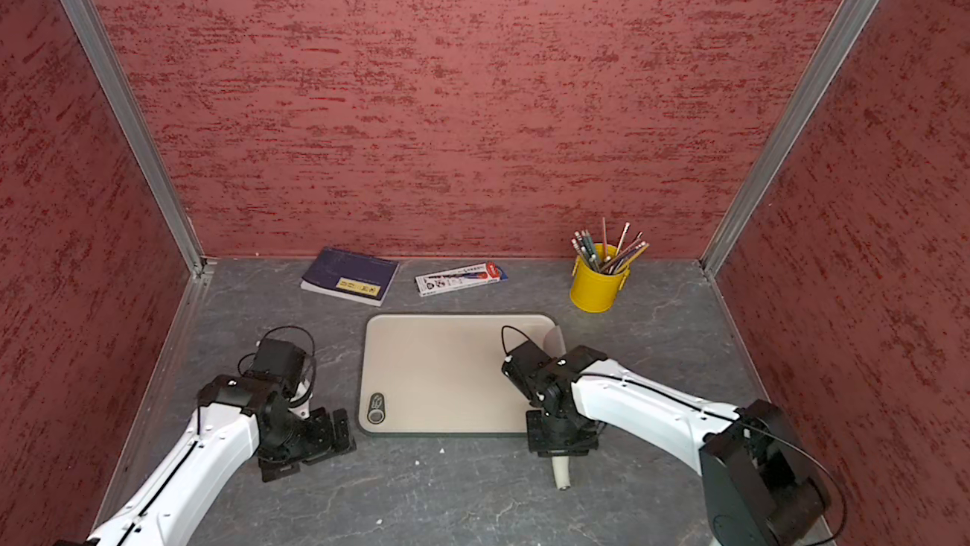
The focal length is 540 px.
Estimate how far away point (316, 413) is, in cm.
76.0
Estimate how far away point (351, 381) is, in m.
1.027
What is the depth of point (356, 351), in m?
1.074
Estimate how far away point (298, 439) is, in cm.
70.8
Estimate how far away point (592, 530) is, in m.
0.861
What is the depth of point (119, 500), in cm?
91.8
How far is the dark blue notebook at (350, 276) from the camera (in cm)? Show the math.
Endpoints: (312, 266), (388, 285)
Real size: about 17.8 cm
Size in pixels = sqrt((388 - 312)^2 + (285 - 266)^2) = 78 px
Distance from the camera = focal length * real size / size in pixels = 540 * 17.8 / 78 = 123.2 cm
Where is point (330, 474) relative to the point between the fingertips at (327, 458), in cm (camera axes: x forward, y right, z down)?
8.8, -1.1, 5.1
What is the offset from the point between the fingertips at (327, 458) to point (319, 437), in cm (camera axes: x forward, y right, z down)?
-8.8, 0.7, -5.3
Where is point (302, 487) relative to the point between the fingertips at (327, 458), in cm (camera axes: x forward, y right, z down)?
6.9, -5.4, 6.7
